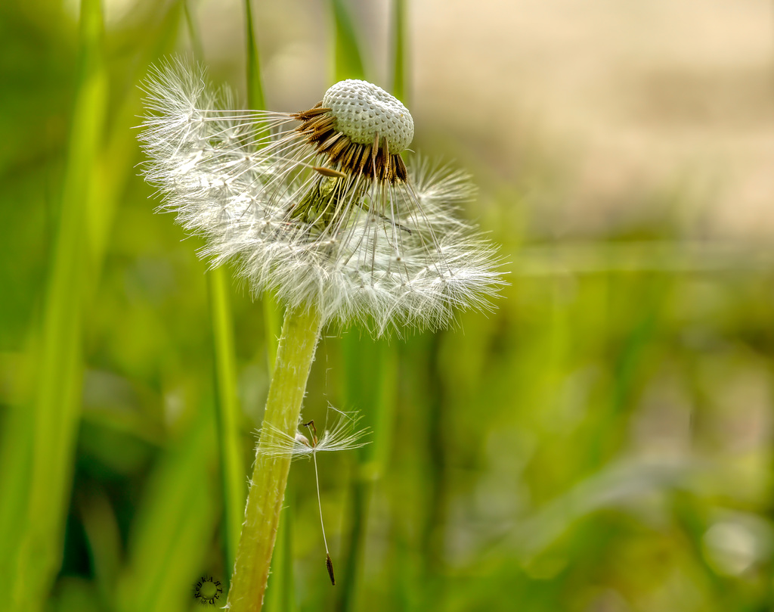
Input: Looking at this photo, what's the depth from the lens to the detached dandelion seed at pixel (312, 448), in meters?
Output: 0.102 m
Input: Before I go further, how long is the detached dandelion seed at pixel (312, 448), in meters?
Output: 0.017 m
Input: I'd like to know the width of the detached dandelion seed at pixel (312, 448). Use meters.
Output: 0.011 m
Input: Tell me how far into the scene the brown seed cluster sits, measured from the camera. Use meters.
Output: 0.100 m
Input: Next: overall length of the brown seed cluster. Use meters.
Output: 0.012 m
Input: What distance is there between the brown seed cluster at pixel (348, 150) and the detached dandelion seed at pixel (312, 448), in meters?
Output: 0.028 m
